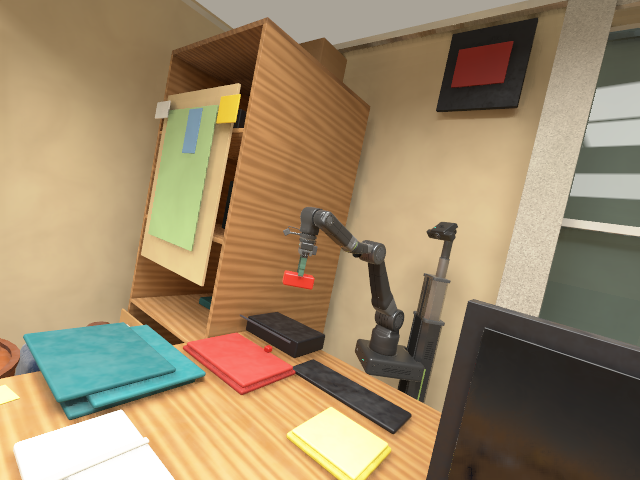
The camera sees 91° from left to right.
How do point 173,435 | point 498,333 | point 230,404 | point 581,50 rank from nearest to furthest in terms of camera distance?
point 498,333
point 173,435
point 230,404
point 581,50

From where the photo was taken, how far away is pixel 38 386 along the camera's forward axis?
0.92 m

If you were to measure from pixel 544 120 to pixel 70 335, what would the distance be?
220.9 cm

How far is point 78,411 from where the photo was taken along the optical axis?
83.1 centimetres

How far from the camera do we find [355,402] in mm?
1145

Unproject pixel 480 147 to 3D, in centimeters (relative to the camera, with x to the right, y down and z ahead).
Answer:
(96.9, -55.9, 189.7)

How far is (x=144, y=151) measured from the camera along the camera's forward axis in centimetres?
233.8

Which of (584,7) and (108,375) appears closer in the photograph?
(108,375)

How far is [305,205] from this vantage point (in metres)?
1.89

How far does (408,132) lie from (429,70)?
42.4cm

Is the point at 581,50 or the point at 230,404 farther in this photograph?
the point at 581,50

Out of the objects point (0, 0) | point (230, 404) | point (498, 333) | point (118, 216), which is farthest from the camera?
point (118, 216)

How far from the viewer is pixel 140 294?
2099mm

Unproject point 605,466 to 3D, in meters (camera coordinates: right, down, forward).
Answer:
(0.449, 0.356, 0.494)

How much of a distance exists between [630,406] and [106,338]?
1.45 meters

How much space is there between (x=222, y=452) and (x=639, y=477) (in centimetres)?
83.2

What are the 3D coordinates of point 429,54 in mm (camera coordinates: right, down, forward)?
(745, -1261, 2136)

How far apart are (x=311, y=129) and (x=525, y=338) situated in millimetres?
1532

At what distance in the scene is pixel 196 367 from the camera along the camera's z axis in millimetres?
1127

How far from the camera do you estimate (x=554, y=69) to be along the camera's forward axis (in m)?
1.50

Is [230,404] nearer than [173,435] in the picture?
No

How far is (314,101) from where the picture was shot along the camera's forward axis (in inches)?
69.93

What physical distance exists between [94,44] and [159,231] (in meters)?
1.30
